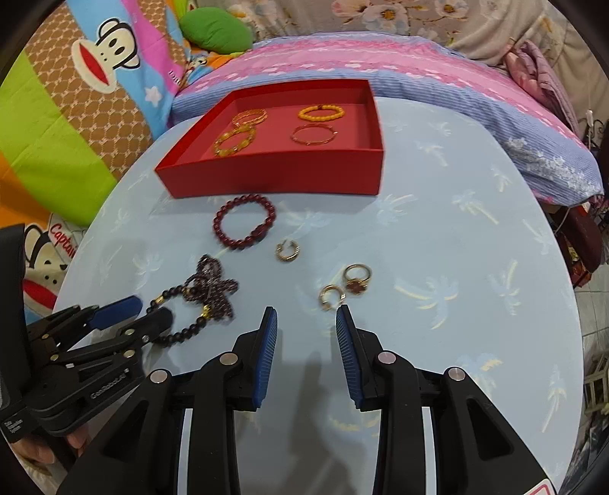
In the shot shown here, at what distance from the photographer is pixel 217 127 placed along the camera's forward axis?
1.049ft

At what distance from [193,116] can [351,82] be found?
1.296 ft

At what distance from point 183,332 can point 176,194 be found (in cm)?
17.1

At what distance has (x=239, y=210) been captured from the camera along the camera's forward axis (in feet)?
0.743

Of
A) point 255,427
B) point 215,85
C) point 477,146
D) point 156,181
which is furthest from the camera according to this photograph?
point 215,85

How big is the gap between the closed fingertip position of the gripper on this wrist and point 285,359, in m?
0.041

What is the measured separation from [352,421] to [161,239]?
9.72 inches

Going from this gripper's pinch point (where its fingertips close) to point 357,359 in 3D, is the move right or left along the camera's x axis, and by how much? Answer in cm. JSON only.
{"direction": "right", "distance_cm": 1.8}

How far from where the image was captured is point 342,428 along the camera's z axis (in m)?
0.118

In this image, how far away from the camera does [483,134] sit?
26.9cm

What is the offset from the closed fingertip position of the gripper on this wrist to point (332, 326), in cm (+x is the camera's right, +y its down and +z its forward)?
(1.7, 1.2, 2.7)

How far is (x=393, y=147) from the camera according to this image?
25.4cm

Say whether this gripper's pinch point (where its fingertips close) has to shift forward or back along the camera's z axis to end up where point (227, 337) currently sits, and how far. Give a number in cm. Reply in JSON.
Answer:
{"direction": "forward", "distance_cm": 3.2}

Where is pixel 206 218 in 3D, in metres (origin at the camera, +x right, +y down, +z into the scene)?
(-0.103, -0.039, 0.229)

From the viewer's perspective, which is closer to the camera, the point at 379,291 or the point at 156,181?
the point at 379,291

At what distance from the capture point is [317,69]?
0.396 m

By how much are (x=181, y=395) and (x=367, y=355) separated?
69 millimetres

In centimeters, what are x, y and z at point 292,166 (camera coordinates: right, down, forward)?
(-1.2, -7.8, 19.7)

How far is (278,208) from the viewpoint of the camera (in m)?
0.220

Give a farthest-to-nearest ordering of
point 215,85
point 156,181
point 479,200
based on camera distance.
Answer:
1. point 215,85
2. point 156,181
3. point 479,200

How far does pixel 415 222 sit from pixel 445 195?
5.7cm

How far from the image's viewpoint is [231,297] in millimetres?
178

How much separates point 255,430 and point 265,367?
0.084m

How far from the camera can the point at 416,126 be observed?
0.922 ft

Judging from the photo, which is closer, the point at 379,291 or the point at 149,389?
the point at 149,389

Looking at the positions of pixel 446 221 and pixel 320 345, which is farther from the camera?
pixel 446 221

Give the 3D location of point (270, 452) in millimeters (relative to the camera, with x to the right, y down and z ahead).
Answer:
(-23, 129, 113)
